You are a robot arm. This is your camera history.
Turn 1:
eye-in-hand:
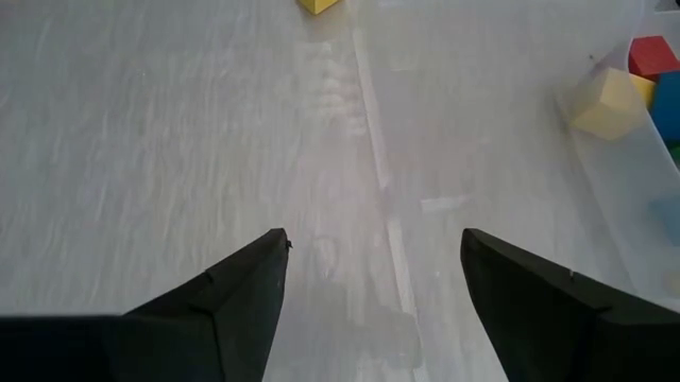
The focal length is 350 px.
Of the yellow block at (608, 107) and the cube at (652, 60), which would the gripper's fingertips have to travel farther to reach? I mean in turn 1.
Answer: The cube
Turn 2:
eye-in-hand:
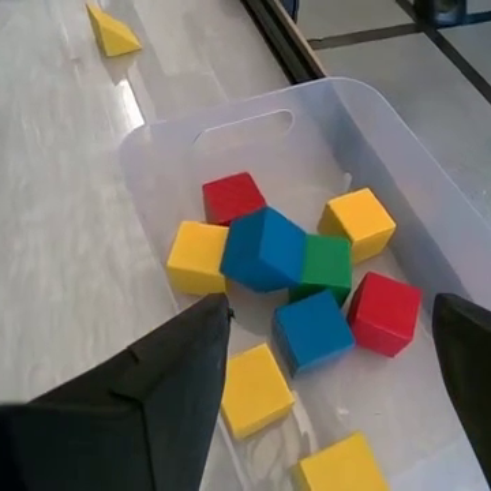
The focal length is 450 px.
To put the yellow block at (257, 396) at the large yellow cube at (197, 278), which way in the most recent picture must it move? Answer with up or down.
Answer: Up
